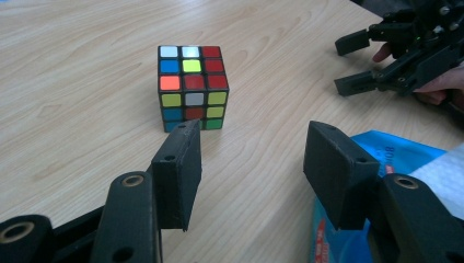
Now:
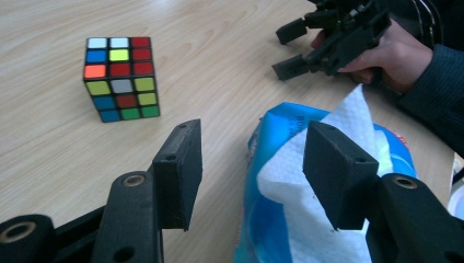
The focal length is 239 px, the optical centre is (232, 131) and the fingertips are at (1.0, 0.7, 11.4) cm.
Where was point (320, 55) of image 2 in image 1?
[393, 73]
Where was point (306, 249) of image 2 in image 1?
out of view
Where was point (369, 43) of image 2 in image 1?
[452, 64]
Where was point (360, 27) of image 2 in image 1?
[447, 47]
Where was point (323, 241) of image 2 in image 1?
out of view
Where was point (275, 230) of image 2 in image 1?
out of view
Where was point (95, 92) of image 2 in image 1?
[167, 104]
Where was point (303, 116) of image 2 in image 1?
[393, 147]
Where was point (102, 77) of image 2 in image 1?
[177, 89]
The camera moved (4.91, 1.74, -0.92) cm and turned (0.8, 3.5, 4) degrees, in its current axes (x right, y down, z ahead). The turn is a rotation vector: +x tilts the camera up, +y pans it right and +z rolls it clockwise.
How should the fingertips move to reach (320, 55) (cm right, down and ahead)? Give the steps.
Match in image 1: (393, 73)
Lens distortion: small
Without the rotation = (393, 73) rotated by (-0.8, -3.5, -4) degrees = (368, 68)
Disparity in x = 368 - 320 = 48 px
Pixels from centre = 368 - 232 = 136 px
Depth = (focal length · move right - pixels from centre · move ahead) / disparity = (239 · 4.91 - 136 · (-0.92)) / 48 = (1173.49 - (-125.12)) / 48 = 1298.61 / 48 = 27.1 cm
Right of the camera = (x - centre x) · depth / focal length = (320 - 232) · 27.1 / 239 = 10.0 cm
Down from the camera = (y - centre y) · depth / focal length = (55 - 131) · 27.1 / 239 = -8.6 cm
From the fingertips = (right, down, depth) - fingertips = (10.0, -8.6, 27.1) - (1.0, 0.7, 11.4) = (9.0, -9.3, 15.7) cm
If I closed now, would that point be between the fingertips? no
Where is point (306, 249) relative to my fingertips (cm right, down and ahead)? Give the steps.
Match in image 1: out of view, so can't triangulate
Estimated depth ≈ 12.9 cm
Right of the camera = (x - centre x) · depth / focal length = (306 - 232) · 12.9 / 239 = 4.0 cm
Down from the camera = (y - centre y) · depth / focal length = (249 - 131) · 12.9 / 239 = 6.4 cm
From the fingertips = (right, down, depth) - fingertips = (4.0, 6.4, 12.9) - (1.0, 0.7, 11.4) = (3.0, 5.7, 1.5) cm
If I closed now, would that point be between the fingertips? no
